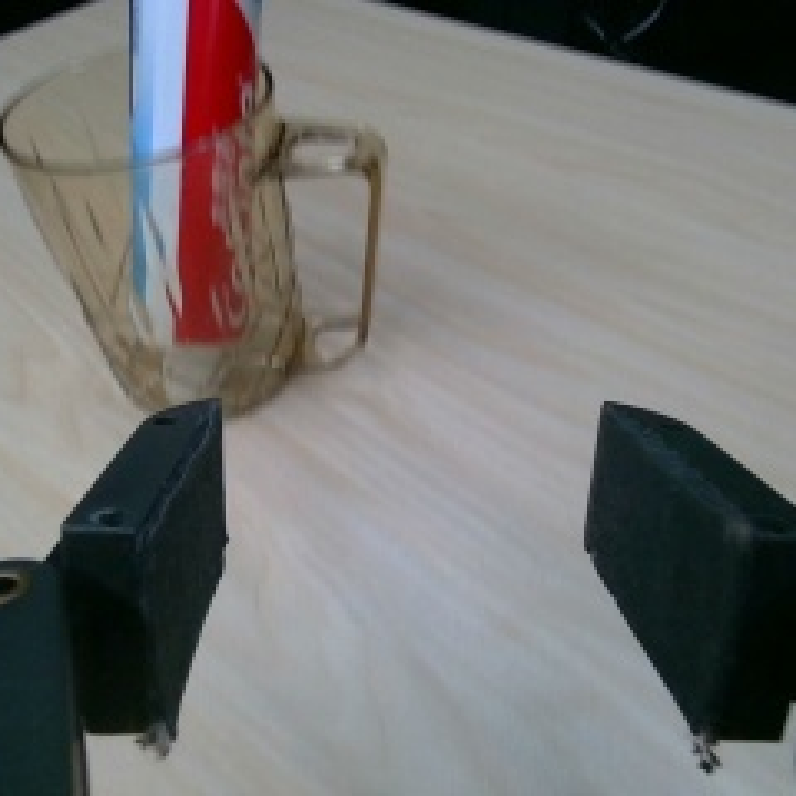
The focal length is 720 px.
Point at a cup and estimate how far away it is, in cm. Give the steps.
Location: (150, 286)
Edge pixels: (72, 280), (371, 130)
Size in pixels = sqrt((371 - 72)^2 + (280 - 130)^2) = 335 px
Real size ≈ 9.6 cm
Distance from the camera = focal length * real size / size in pixels = 720 * 9.6 / 335 = 20.6 cm
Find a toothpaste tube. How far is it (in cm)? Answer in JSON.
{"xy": [194, 34], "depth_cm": 19.0}
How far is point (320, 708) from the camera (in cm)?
18.5
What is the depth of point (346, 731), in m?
0.18
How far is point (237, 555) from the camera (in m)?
0.22
